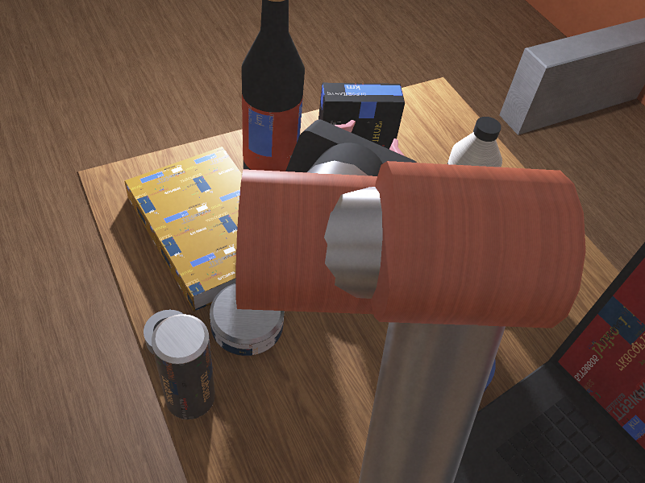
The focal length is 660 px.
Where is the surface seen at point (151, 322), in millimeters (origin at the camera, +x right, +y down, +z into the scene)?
(-195, 93, 751)

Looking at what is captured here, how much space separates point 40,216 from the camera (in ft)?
5.41

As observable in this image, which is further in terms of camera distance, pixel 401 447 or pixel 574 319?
pixel 574 319

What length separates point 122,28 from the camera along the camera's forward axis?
2.16 meters

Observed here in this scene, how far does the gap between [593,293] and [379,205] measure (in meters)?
0.66

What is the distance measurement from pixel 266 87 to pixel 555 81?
1344 millimetres

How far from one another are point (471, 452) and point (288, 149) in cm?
42.8

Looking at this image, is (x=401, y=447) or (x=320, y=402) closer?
(x=401, y=447)

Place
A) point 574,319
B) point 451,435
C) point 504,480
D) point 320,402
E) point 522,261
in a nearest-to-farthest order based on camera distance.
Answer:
point 522,261
point 451,435
point 504,480
point 320,402
point 574,319

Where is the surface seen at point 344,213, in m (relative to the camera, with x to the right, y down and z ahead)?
(0.010, -0.013, 0.296)

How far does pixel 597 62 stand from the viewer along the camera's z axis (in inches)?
74.33

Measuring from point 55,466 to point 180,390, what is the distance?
79.0 cm

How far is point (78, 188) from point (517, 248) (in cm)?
163.1

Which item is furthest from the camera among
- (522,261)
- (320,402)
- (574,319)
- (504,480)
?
(574,319)

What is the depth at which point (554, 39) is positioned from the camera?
91.75 inches

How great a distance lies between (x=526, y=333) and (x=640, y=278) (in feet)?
0.64

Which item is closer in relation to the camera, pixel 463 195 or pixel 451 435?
pixel 463 195

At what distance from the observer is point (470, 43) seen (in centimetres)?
227.2

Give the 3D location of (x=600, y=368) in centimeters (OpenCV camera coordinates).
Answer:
(30.2, 13.8, 71.5)

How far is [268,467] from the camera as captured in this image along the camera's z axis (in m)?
0.68

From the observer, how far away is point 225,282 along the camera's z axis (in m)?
0.78

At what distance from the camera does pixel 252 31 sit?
2207 mm

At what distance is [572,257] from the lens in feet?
0.84
